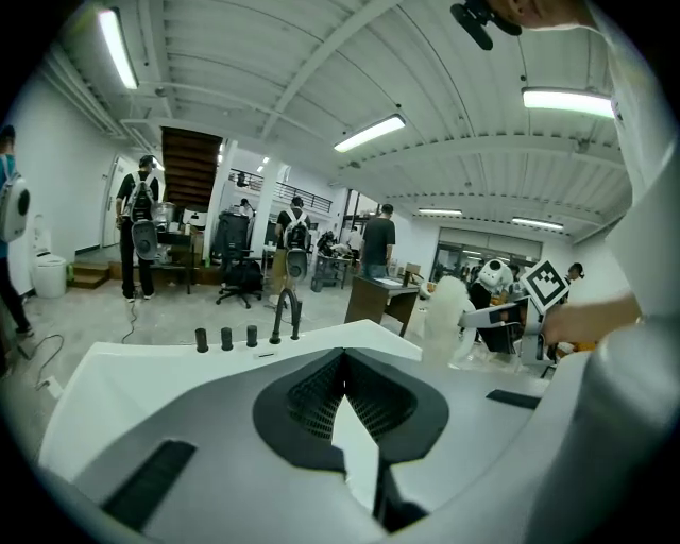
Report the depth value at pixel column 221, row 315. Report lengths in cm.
161 cm
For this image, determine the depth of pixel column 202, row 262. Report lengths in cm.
228 cm
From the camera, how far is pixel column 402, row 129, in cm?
166 cm
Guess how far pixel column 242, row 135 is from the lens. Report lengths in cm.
192 cm
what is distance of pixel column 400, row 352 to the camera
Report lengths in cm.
77 cm
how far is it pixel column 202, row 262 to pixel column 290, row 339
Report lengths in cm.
274 cm
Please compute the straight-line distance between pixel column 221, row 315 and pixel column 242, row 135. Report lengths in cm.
279 cm
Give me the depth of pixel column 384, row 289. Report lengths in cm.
144 cm
